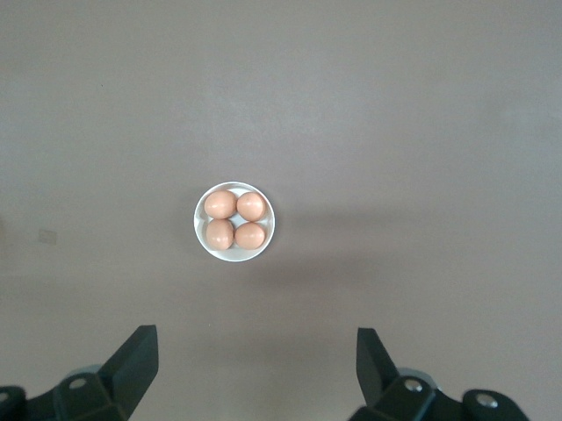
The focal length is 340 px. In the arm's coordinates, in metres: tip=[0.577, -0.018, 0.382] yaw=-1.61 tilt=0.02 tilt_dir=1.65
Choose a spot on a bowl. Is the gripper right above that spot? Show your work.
Bowl: pixel (234, 253)
Where the gripper would land: (278, 220)
Gap right in the picture: about -0.066 m
Gap up in the picture: about -0.045 m
Picture right, in the arm's axes = (cos(yaw), sin(yaw)) = (cos(-1.61), sin(-1.61)) = (-0.039, -0.999)
Picture up, in the arm's axes = (-sin(yaw), cos(yaw)) = (0.999, -0.039)
Move = gap right * picture right + gap up * picture up = -0.066 * (-0.039, -0.999) + (-0.045) * (0.999, -0.039) = (-0.042, 0.068) m
Target = tip + move = (0.577, -0.018) + (-0.042, 0.068) = (0.535, 0.050) m
Length of the move = sqrt((-0.042)^2 + 0.068^2) = 0.080 m
Lined up (within 0.02 m)? 0.080 >= 0.02, so no
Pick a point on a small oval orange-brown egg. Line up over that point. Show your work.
Small oval orange-brown egg: pixel (250, 234)
Where the gripper would land: (278, 220)
Gap right in the picture: about -0.041 m
Gap up in the picture: about -0.014 m
Picture right, in the arm's axes = (cos(yaw), sin(yaw)) = (cos(-1.61), sin(-1.61)) = (-0.039, -0.999)
Picture up, in the arm's axes = (-sin(yaw), cos(yaw)) = (0.999, -0.039)
Move = gap right * picture right + gap up * picture up = -0.041 * (-0.039, -0.999) + (-0.014) * (0.999, -0.039) = (-0.012, 0.042) m
Target = tip + move = (0.577, -0.018) + (-0.012, 0.042) = (0.565, 0.024) m
Length of the move = sqrt((-0.012)^2 + 0.042^2) = 0.044 m
Already lined up (within 0.02 m)? 0.044 >= 0.02, so no
